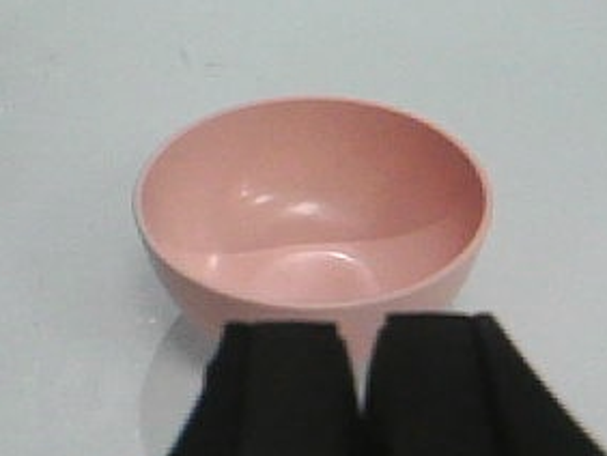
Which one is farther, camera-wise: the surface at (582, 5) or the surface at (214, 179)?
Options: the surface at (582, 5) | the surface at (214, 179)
the surface at (582, 5)
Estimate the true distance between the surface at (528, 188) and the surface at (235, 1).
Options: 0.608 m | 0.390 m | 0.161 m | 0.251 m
0.251 m
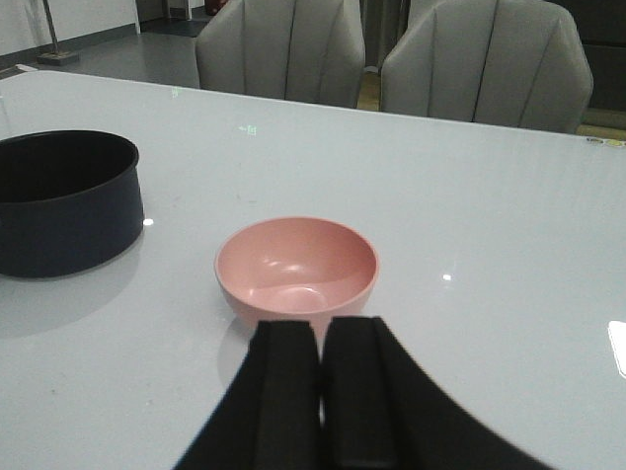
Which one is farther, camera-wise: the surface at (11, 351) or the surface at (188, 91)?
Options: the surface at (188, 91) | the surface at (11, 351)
the surface at (188, 91)
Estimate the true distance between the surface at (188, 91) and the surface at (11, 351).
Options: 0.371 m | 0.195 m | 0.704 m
0.704 m
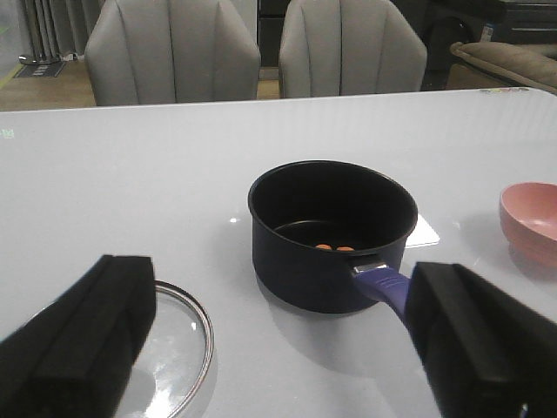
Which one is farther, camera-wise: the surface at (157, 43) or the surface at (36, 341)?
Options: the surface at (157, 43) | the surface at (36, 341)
the surface at (157, 43)
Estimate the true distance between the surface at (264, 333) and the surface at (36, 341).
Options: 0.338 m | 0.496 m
0.338 m
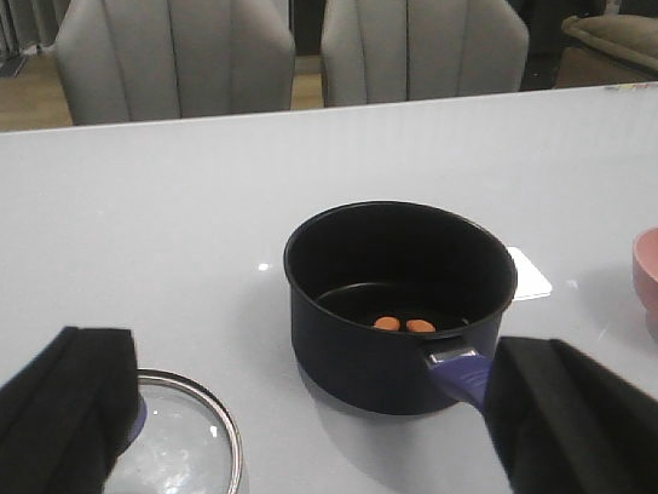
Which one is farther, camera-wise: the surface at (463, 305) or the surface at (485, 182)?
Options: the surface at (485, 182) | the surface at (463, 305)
the surface at (485, 182)
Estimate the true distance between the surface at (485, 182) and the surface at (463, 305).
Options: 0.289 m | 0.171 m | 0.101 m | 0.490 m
0.289 m
